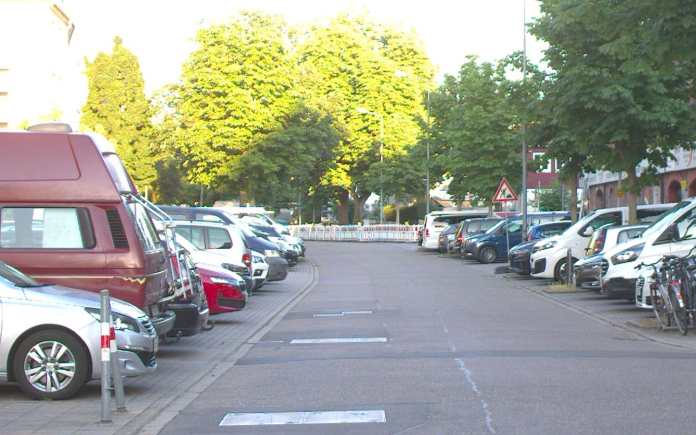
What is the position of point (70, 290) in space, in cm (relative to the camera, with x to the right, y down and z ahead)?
(-248, 64, 1692)

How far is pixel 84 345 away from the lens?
16493mm

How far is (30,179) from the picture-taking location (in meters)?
19.2

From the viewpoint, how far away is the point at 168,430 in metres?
14.3

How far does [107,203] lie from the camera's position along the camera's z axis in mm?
19153

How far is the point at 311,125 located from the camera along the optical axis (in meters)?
74.2

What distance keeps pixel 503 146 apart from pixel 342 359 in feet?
193

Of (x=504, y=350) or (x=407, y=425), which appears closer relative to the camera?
(x=407, y=425)

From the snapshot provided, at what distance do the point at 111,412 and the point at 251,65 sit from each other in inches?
2339

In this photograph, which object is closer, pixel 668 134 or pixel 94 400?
pixel 94 400

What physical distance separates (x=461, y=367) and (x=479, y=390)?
9.10 feet

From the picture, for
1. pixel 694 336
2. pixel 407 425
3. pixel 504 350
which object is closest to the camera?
pixel 407 425

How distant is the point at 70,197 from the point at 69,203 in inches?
3.0

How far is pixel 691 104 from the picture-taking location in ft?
135

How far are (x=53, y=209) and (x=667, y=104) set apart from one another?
84.1ft

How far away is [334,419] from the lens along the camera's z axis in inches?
585

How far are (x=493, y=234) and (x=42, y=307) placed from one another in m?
54.2

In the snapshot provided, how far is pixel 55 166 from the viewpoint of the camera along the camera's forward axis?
19244 millimetres

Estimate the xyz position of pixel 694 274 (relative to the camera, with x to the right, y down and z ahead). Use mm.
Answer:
(4792, 790, 25957)

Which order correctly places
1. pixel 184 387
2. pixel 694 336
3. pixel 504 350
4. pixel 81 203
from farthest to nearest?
pixel 694 336 > pixel 504 350 > pixel 81 203 > pixel 184 387

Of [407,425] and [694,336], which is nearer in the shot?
[407,425]

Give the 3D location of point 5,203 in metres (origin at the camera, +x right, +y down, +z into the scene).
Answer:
(-3.46, -0.14, 19.18)

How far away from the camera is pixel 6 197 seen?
19.2m
